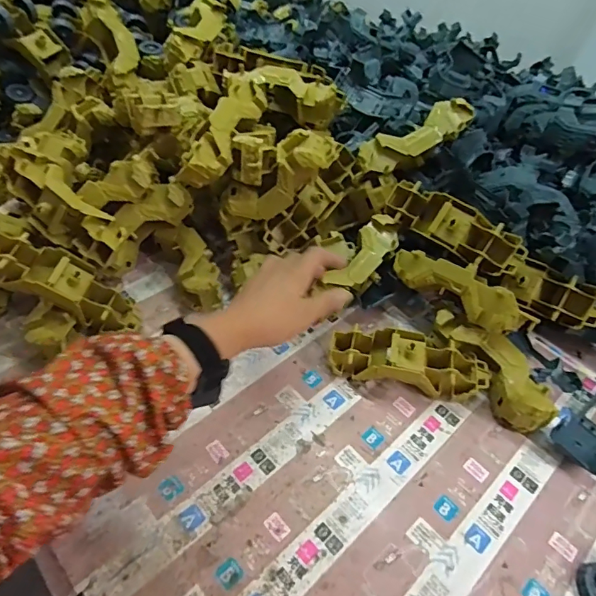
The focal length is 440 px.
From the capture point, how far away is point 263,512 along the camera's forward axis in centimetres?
42.3

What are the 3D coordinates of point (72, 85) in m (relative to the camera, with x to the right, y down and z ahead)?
(-0.339, -0.319, 0.666)

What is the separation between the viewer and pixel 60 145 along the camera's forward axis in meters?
0.558

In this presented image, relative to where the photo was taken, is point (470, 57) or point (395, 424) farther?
point (470, 57)

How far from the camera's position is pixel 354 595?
38.2 cm

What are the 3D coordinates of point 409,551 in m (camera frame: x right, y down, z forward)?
(0.103, 0.233, 0.408)

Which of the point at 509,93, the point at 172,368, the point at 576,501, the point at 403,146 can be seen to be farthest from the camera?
the point at 509,93

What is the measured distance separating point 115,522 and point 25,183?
394 mm

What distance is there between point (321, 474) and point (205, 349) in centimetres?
18.3

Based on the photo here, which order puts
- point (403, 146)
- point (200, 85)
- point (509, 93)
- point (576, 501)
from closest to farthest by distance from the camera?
point (576, 501), point (403, 146), point (200, 85), point (509, 93)

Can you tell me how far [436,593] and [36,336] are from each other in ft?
1.533

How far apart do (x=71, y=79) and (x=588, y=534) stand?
0.863 metres

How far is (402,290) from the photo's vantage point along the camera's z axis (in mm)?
600

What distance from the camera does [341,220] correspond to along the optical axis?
0.667 m

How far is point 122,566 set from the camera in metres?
0.387

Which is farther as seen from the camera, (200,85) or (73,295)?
(200,85)

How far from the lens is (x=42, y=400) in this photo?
29.0 cm

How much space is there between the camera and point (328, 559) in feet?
1.311

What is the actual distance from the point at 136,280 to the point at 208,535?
0.350 m

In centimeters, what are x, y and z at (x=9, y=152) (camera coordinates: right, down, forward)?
(-33.9, -17.1, 51.9)

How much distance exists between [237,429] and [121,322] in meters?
0.205

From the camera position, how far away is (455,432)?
0.488m

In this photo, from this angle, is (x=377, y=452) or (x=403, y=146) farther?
(x=403, y=146)
